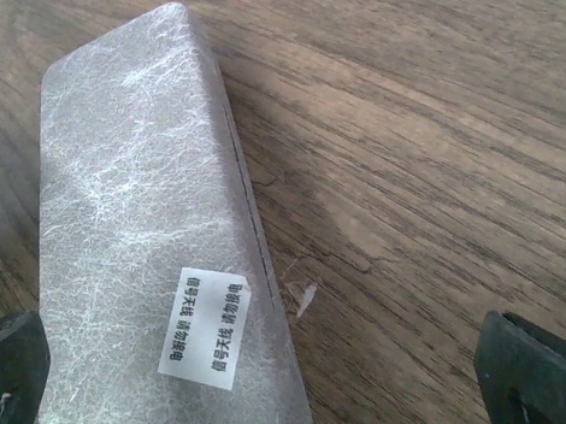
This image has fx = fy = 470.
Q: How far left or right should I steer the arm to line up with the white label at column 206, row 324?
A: left 13mm
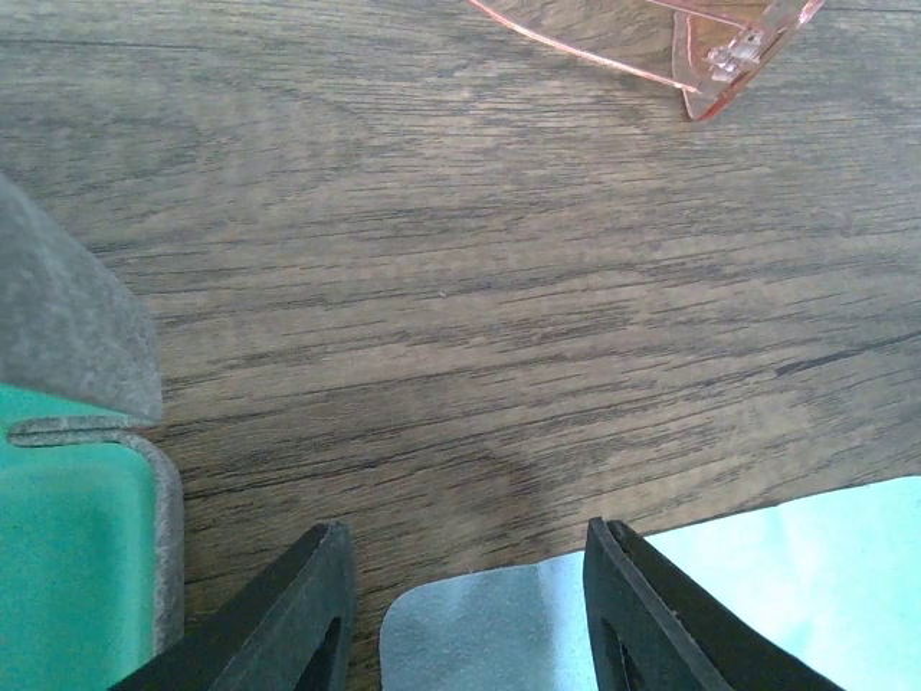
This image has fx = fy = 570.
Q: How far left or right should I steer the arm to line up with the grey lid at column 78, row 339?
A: left 35mm
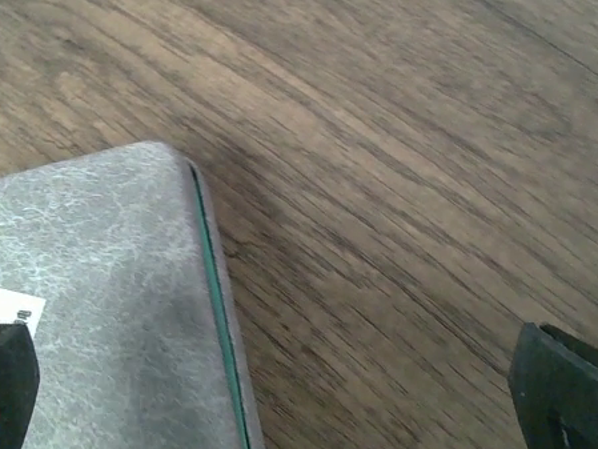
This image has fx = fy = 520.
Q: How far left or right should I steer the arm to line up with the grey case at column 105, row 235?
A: left 41mm
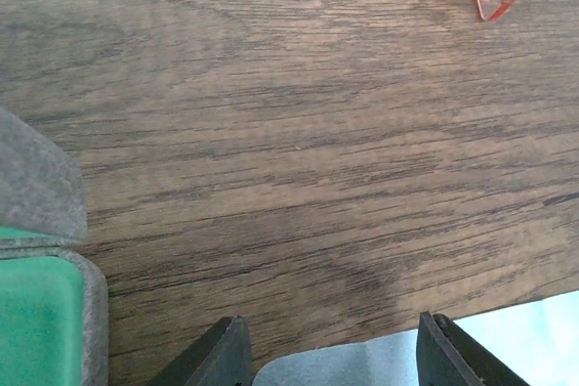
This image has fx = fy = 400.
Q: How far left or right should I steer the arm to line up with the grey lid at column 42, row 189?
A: left 43mm
